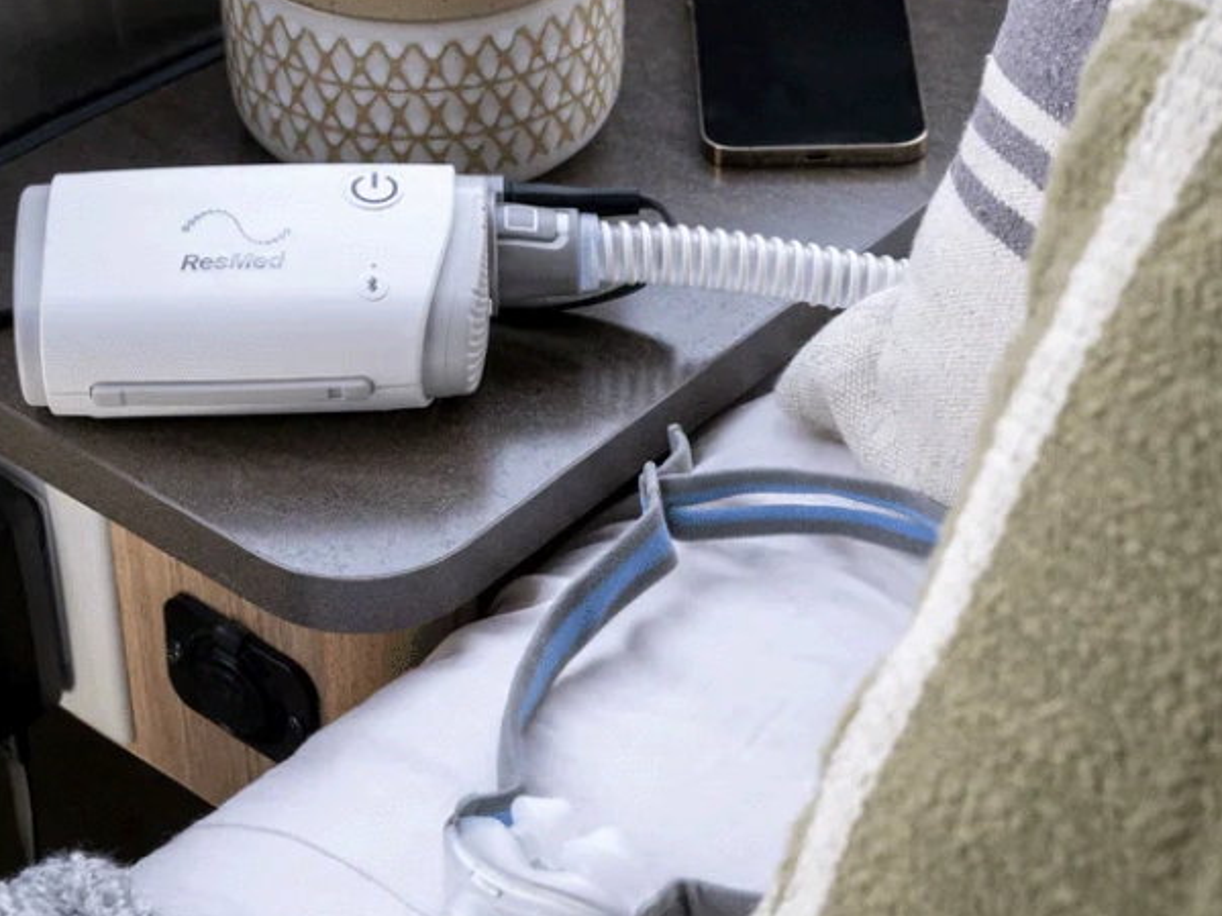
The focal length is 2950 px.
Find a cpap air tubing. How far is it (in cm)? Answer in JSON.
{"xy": [668, 260], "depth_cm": 85.8}
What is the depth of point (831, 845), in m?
0.620
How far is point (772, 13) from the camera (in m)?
0.991
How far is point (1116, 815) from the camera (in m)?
0.588
